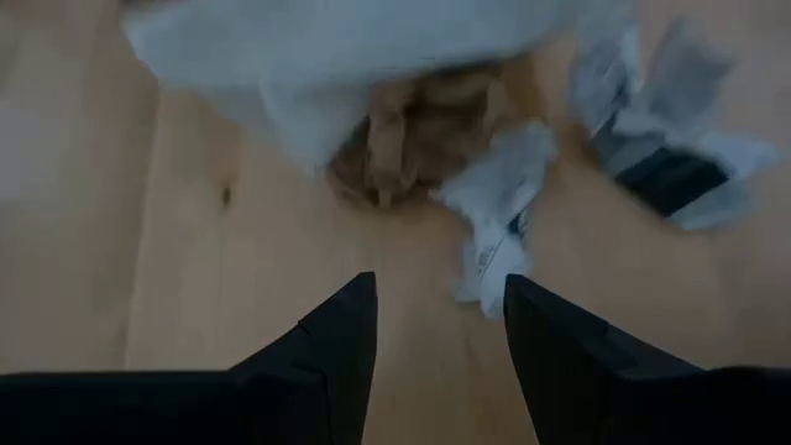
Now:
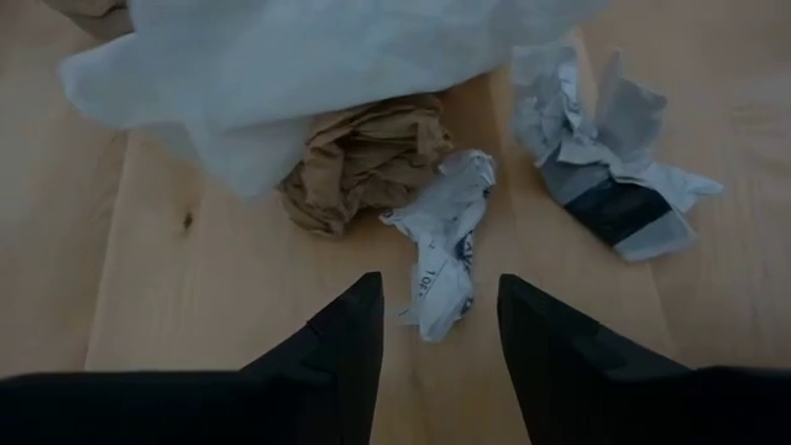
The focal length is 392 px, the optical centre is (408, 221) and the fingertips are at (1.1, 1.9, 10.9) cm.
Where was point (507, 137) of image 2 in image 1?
[555, 110]
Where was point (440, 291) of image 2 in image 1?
[499, 267]
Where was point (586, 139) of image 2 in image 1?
[643, 108]
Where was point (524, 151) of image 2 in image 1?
[577, 122]
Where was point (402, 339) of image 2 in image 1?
[459, 315]
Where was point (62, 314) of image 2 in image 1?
[100, 291]
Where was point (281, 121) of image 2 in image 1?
[348, 87]
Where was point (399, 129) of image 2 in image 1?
[462, 96]
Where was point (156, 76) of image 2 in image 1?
[226, 36]
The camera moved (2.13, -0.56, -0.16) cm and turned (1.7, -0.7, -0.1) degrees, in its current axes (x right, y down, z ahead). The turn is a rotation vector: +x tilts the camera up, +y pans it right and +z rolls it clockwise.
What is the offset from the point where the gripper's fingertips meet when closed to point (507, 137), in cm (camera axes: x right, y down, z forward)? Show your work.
In image 1: (555, 110)
Lens distortion: small
Corrected for the turn = (555, 110) rotated by (-1.7, 0.7, 0.1) degrees = (559, 122)
Parallax in x = 559 - 507 = 52 px
Pixels from centre = 559 - 408 = 151 px
Depth = (focal length * move right - pixels from centre * move ahead) / parallax = (392 * 2.13 - 151 * (-0.16)) / 52 = (834.96 - (-24.16)) / 52 = 859.12 / 52 = 16.5 cm
Right of the camera = (x - centre x) * depth / focal length = (507 - 408) * 16.5 / 392 = 4.2 cm
Down from the camera = (y - centre y) * depth / focal length = (137 - 221) * 16.5 / 392 = -3.5 cm
From the fingertips = (right, down, depth) - fingertips = (4.2, -3.5, 16.5) - (1.1, 1.9, 10.9) = (3.1, -5.4, 5.6) cm
Between the fingers? no
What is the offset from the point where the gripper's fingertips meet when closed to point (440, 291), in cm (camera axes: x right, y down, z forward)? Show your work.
In image 1: (499, 267)
Lens distortion: small
Corrected for the turn = (499, 267) rotated by (-1.7, 0.7, 0.1) degrees = (504, 279)
Parallax in x = 504 - 440 = 64 px
Pixels from centre = 504 - 408 = 96 px
Depth = (focal length * move right - pixels from centre * move ahead) / parallax = (392 * 2.13 - 96 * (-0.16)) / 64 = (834.96 - (-15.36)) / 64 = 850.32 / 64 = 13.3 cm
Right of the camera = (x - centre x) * depth / focal length = (440 - 408) * 13.3 / 392 = 1.1 cm
Down from the camera = (y - centre y) * depth / focal length = (291 - 221) * 13.3 / 392 = 2.4 cm
From the fingertips = (right, down, depth) - fingertips = (1.1, 2.4, 13.3) - (1.1, 1.9, 10.9) = (0.0, 0.5, 2.4) cm
Between the fingers? no
